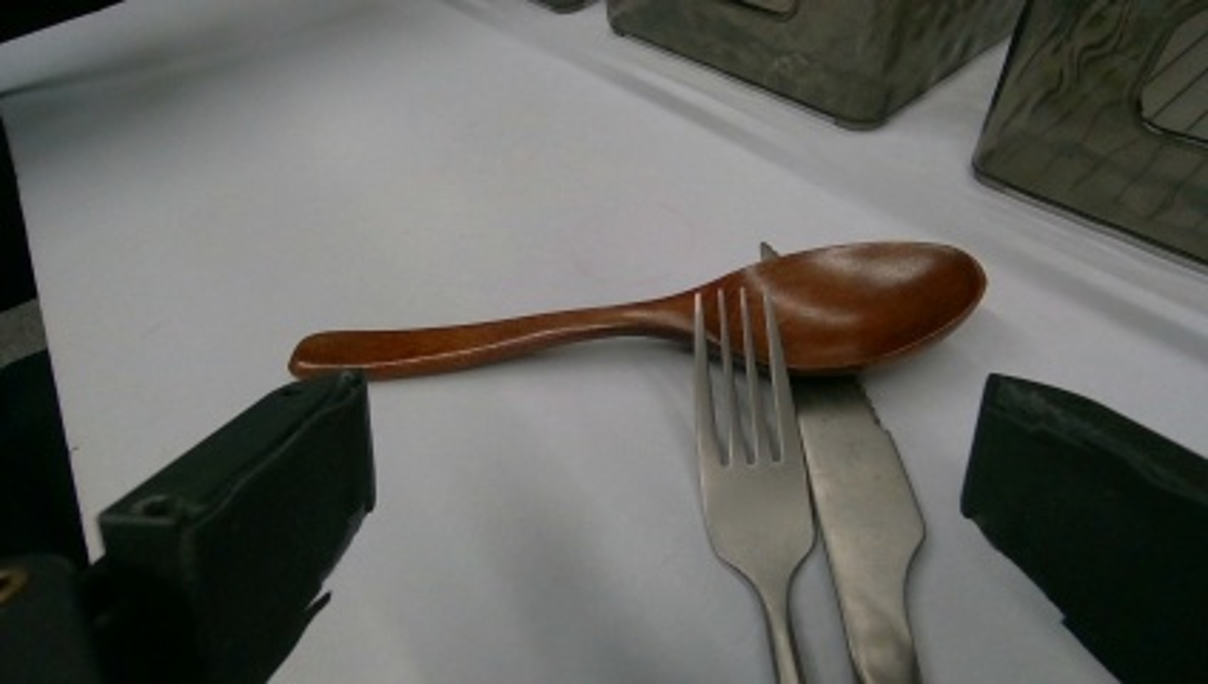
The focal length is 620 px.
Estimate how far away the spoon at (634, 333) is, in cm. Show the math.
Real size ~ 18.0 cm
Edges: (299, 376), (983, 290)
Size in pixels = sqrt((983 - 299)**2 + (376 - 290)**2) = 689 px
Distance from the camera = focal length * real size / size in pixels = 620 * 18.0 / 689 = 16.2 cm
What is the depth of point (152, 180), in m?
0.274
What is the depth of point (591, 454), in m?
0.152
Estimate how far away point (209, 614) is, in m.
0.057
